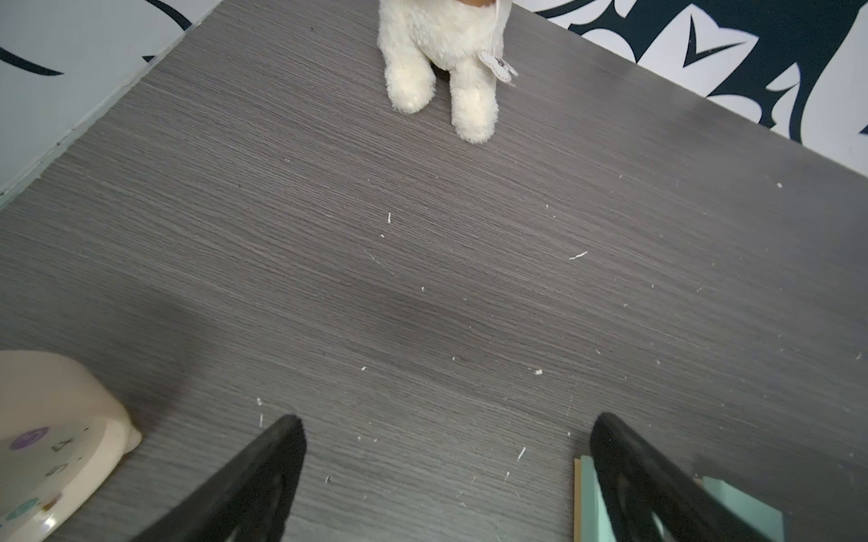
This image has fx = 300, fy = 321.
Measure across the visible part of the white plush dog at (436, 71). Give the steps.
Physical size ≈ 12.4 cm
Edge pixels: (385, 71), (513, 71)
Apparent size = 513 − 385 = 128 px
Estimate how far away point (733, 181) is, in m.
0.405
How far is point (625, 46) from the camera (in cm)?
46.7
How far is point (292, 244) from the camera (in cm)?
24.5
